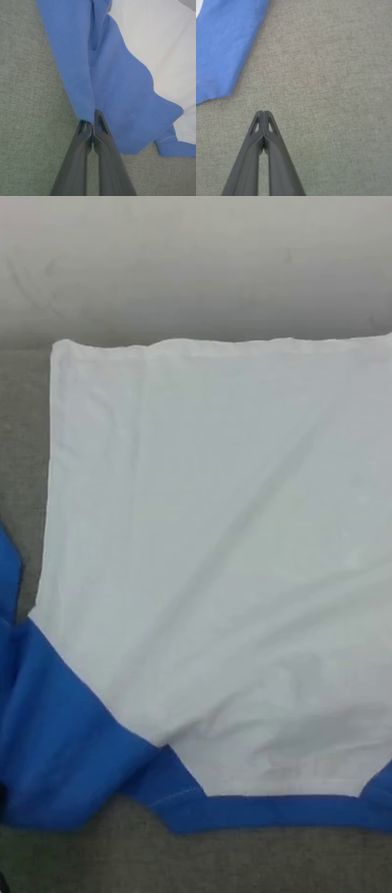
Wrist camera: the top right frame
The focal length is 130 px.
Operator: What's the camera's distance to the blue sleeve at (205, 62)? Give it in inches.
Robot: 5.3 inches.
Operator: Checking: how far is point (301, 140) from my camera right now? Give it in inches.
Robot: 5.5 inches.
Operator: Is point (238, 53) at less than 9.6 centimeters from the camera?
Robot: Nope.
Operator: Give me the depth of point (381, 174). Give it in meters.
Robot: 0.152 meters.
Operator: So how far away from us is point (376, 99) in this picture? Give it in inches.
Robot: 6.2 inches.
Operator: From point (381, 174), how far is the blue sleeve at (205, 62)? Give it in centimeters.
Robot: 22.1 centimeters.
